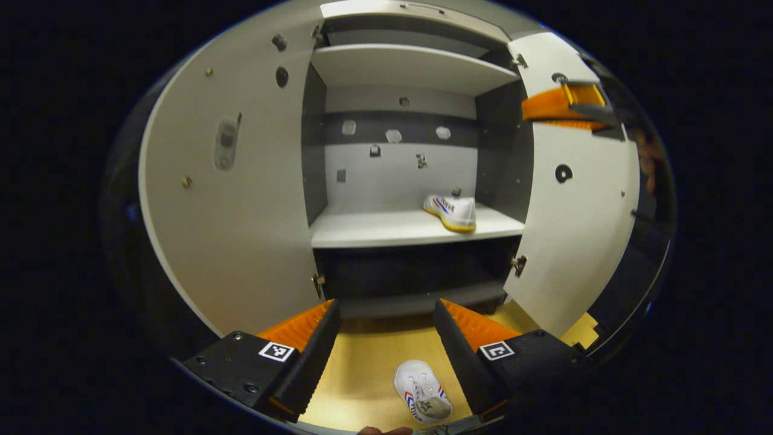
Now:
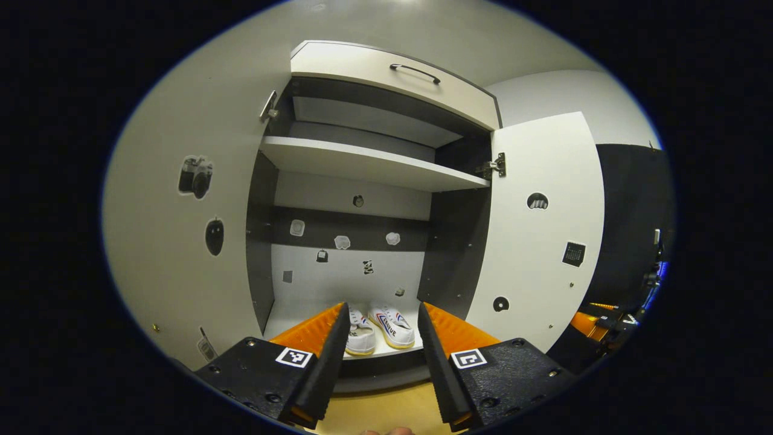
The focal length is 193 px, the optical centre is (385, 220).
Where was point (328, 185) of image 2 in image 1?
[375, 90]
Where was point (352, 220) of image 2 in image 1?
[401, 117]
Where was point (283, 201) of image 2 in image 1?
[334, 108]
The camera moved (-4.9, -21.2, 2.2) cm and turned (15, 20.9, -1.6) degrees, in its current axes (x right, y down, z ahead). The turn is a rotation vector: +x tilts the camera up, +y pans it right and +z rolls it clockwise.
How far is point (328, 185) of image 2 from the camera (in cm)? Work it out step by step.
Same point in image 1: (375, 90)
Lens distortion: too large to triangulate
Depth by eye ~ 50.8 cm
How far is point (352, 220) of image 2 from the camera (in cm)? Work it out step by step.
Same point in image 1: (401, 117)
Lens distortion: too large to triangulate
Depth by eye ~ 54.3 cm
